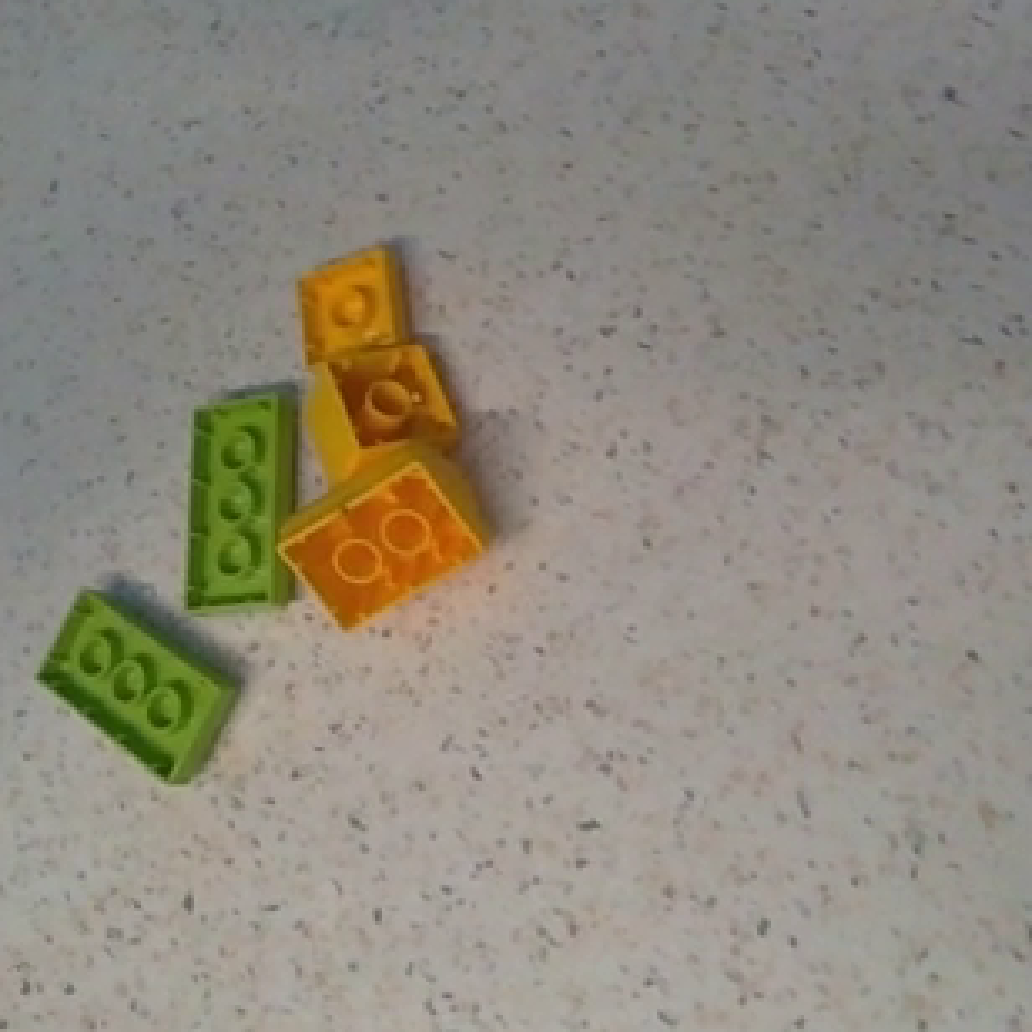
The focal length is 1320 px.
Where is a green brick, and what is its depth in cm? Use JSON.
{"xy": [142, 688], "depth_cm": 38.6}
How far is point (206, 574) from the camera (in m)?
0.394
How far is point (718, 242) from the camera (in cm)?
36.2
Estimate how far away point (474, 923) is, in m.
0.334
